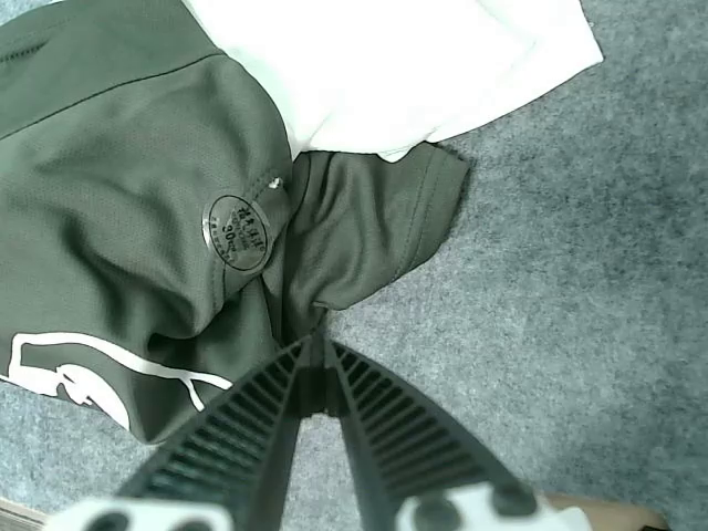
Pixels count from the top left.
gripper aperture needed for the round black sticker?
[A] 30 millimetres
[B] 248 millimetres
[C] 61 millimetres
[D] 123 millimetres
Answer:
[A]
